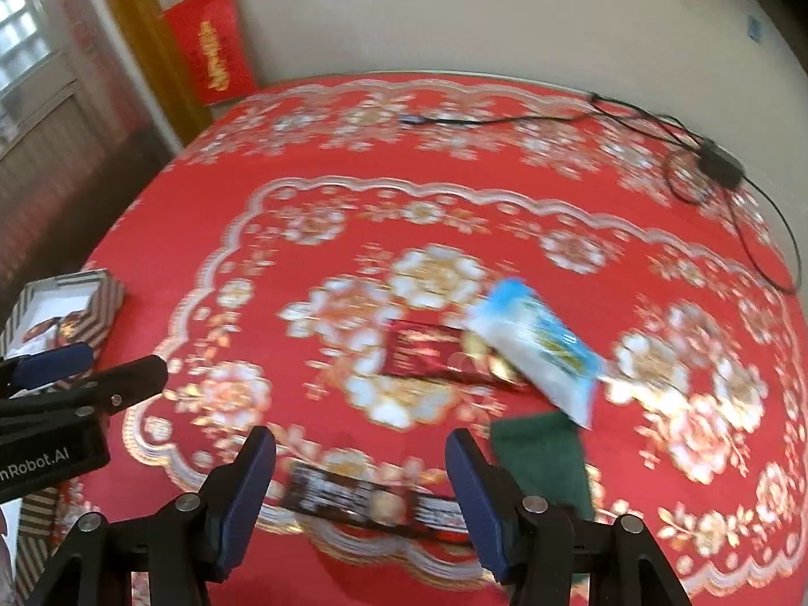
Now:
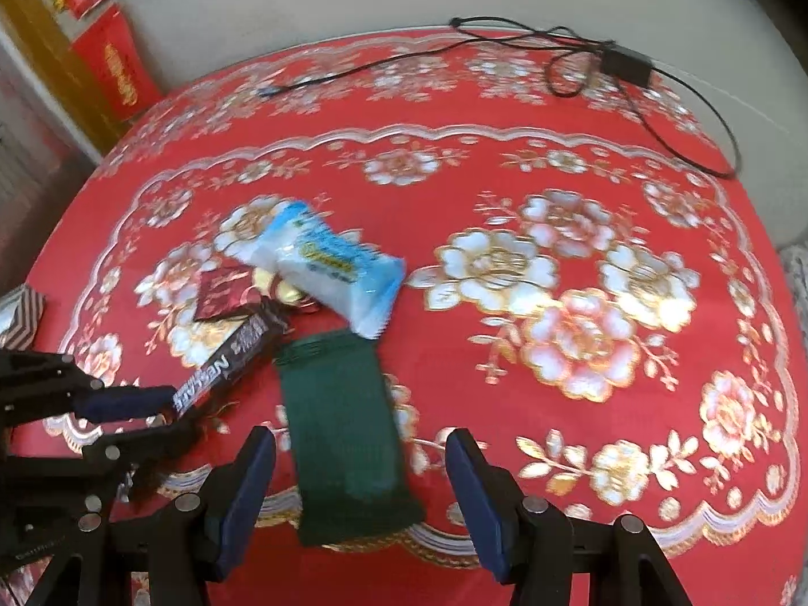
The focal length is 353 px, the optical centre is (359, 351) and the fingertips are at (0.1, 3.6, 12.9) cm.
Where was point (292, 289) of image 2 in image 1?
[506, 366]
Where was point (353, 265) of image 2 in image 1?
[585, 364]
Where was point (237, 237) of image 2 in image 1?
[419, 286]
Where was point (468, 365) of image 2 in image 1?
[635, 452]
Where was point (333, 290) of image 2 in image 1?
[555, 379]
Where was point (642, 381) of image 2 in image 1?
[729, 469]
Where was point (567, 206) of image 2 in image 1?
[694, 319]
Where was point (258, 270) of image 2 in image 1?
[471, 339]
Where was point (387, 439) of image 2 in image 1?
[584, 509]
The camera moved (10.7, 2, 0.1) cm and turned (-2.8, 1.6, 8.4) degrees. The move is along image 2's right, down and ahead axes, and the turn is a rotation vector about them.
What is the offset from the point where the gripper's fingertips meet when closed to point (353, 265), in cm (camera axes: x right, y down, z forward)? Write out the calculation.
In image 1: (585, 364)
Lens distortion: too large to triangulate
Depth ≈ 15.0 cm
Right of the camera = (x − centre x) × depth / focal length = (353 − 359) × 15.0 / 353 = -0.3 cm
Down from the camera = (y − centre y) × depth / focal length = (265 − 351) × 15.0 / 353 = -3.7 cm
From the fingertips = (right, down, depth) − fingertips = (-0.3, -3.7, 15.0) − (0.1, 3.6, 12.9) = (-0.4, -7.3, 2.1) cm
Between the fingers? no
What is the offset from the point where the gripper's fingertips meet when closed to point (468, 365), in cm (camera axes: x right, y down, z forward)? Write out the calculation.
In image 1: (635, 452)
Lens distortion: too large to triangulate
Depth ≈ 15.0 cm
Right of the camera ≈ 4.8 cm
Down from the camera ≈ 0.6 cm
From the fingertips = (right, down, depth) − fingertips = (4.8, 0.6, 15.0) − (0.1, 3.6, 12.9) = (4.7, -3.0, 2.1) cm
Between the fingers? no
